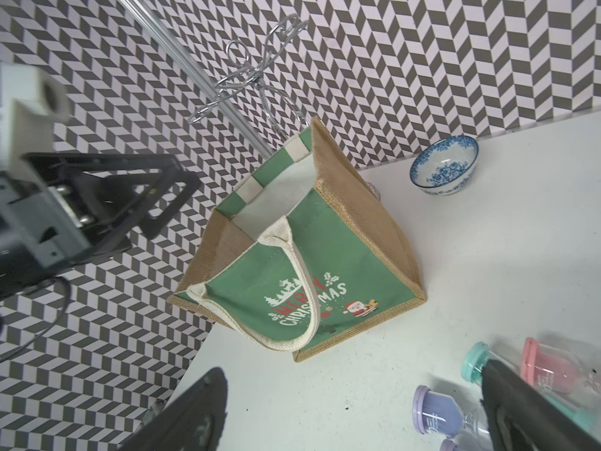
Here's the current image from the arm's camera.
gripper advance to level with the canvas bag seen at x=303, y=268	16.4 cm.
gripper-frame offset to the lilac cap seen at x=421, y=390	Right 8.9 cm, down 17.8 cm, forward 11.5 cm.
the pink cap seen at x=531, y=343 left or right of hand	Right.
the canvas bag seen at x=303, y=268 lateral offset from jaws	Left 3.9 cm.
